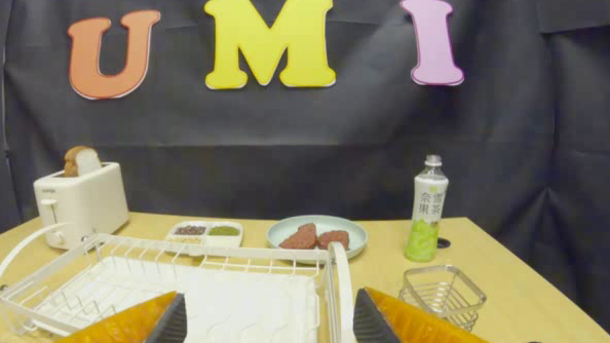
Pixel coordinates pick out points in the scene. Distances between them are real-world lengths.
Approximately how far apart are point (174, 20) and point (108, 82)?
282mm

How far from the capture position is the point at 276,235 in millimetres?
676

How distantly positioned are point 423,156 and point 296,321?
26.08 inches

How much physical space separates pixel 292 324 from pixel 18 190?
108.3 centimetres

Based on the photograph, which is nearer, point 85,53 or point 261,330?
point 261,330

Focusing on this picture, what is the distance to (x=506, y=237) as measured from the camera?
0.914m

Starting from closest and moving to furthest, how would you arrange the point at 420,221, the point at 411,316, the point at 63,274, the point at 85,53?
the point at 411,316
the point at 63,274
the point at 420,221
the point at 85,53

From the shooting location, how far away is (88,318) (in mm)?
321

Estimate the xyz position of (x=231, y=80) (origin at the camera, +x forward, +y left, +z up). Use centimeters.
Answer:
(83.4, 19.1, 27.7)

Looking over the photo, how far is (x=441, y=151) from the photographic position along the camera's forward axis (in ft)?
2.885

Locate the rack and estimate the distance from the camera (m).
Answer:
[239, 309], 0.399 m

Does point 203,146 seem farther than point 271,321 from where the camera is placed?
Yes

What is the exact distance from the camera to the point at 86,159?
1.913 ft

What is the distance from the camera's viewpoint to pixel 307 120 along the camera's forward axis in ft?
2.822

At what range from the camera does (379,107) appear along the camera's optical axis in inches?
33.71

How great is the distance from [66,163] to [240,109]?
469 mm

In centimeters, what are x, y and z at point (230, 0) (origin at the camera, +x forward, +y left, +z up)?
(78.7, 19.5, 54.6)

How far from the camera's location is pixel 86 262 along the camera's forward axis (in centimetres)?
47.5
